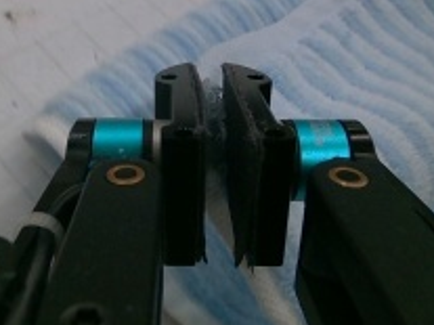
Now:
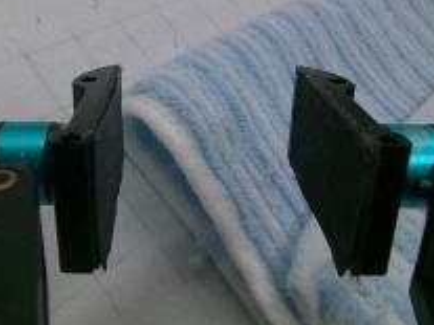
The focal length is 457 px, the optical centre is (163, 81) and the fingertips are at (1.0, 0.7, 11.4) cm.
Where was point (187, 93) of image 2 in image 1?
[90, 108]
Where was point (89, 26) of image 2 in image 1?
[7, 50]
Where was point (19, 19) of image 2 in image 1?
out of view
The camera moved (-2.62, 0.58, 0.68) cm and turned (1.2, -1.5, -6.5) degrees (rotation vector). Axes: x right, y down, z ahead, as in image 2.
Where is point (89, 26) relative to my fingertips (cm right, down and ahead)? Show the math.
In image 1: (7, 50)
Lens distortion: small
With the camera's turn undone = (7, 50) rotated by (-1.2, 1.5, 6.5) degrees = (24, 43)
Parallax in x = 24 - 89 = -65 px
Pixels from centre = 24 - 163 = -139 px
Depth = (focal length * move right - pixels from centre * move ahead) / parallax = (457 * (-2.62) - (-139) * 0.68) / (-65) = (-1197.34 - (-94.52)) / (-65) = -1102.82 / (-65) = 17.0 cm
Right of the camera = (x - centre x) * depth / focal length = (89 - 163) * 17.0 / 457 = -2.8 cm
Down from the camera = (y - centre y) * depth / focal length = (26 - 81) * 17.0 / 457 = -2.0 cm
Offset = (right, down, depth) - fingertips = (-2.8, -2.0, 17.0) - (1.0, 0.7, 11.4) = (-3.8, -2.7, 5.6) cm
Is that point where the fingertips would close? no
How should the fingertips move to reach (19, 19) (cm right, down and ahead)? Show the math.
In image 1: out of view, so can't triangulate
Estimated depth ~ 16.1 cm
Right of the camera = (x - centre x) * depth / focal length = (19 - 163) * 16.1 / 457 = -5.1 cm
Down from the camera = (y - centre y) * depth / focal length = (19 - 81) * 16.1 / 457 = -2.2 cm
Offset = (right, down, depth) - fingertips = (-5.1, -2.2, 16.1) - (1.0, 0.7, 11.4) = (-6.1, -2.9, 4.7) cm
Is that point where the fingertips would close? no
